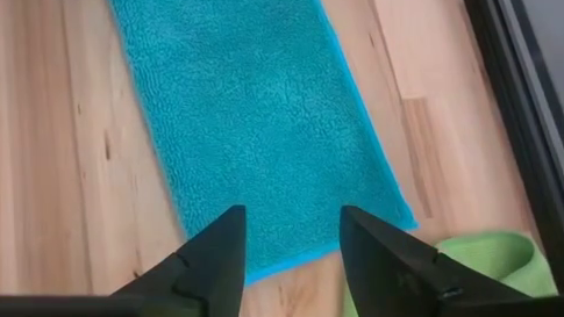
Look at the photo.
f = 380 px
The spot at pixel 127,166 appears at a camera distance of 214 millimetres.
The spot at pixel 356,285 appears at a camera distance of 93 millimetres.
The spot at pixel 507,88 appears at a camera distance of 322 millimetres.
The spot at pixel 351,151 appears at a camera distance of 266 millimetres.
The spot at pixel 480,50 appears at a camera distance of 335 millimetres.
